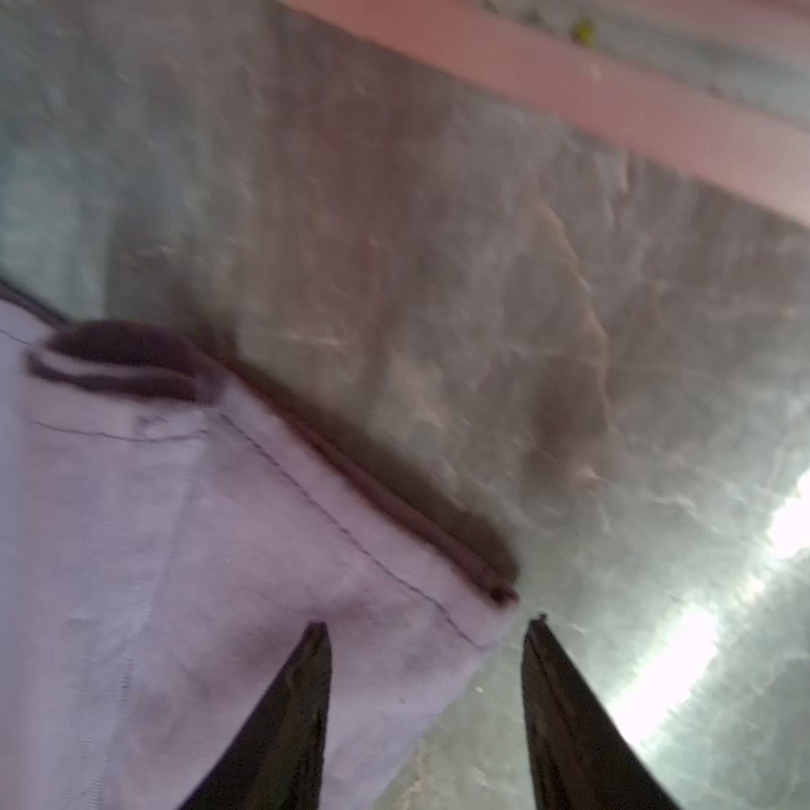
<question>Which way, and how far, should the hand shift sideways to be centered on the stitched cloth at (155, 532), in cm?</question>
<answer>left by 8.7 cm</answer>
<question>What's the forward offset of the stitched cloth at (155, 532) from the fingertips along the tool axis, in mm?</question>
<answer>50 mm</answer>
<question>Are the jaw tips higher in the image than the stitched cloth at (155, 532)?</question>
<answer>no</answer>
